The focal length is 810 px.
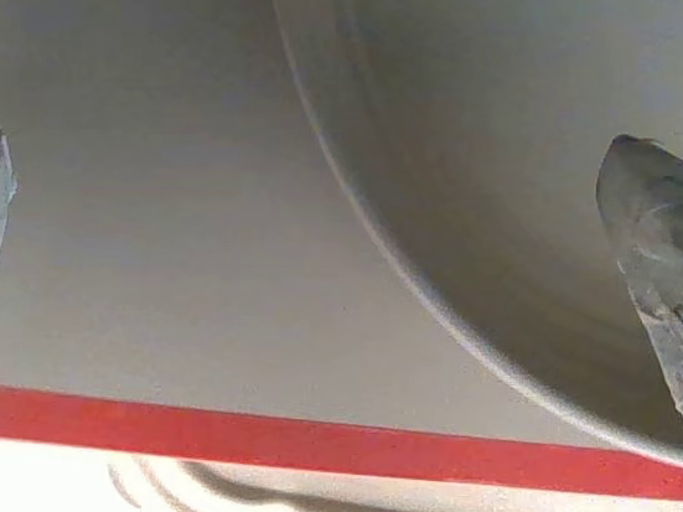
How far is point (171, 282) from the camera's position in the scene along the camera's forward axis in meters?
0.14

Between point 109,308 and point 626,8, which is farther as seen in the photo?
point 626,8

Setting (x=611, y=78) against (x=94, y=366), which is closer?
(x=94, y=366)

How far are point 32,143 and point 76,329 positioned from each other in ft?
0.11

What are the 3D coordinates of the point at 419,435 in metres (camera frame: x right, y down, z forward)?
(0.014, 0.034, 0.157)

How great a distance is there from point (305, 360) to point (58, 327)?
0.145 feet

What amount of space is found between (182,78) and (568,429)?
10.1 centimetres

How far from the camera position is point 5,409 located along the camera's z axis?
134 mm

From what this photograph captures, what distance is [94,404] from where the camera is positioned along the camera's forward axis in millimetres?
138

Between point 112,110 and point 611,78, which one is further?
point 611,78

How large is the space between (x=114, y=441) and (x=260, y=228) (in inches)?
1.80

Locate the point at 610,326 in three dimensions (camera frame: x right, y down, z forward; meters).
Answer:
(0.050, 0.013, 0.161)

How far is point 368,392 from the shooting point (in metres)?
0.15

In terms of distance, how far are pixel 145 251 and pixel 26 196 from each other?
2.2cm

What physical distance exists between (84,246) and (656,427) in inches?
4.05

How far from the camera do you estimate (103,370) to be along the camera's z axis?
13.8cm

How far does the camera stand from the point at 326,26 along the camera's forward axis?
0.456 ft

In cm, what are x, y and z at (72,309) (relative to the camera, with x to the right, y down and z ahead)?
(-4.7, 0.9, 13.5)

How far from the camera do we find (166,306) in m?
0.14

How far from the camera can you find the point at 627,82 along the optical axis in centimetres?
16.3

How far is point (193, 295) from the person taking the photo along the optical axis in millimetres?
141
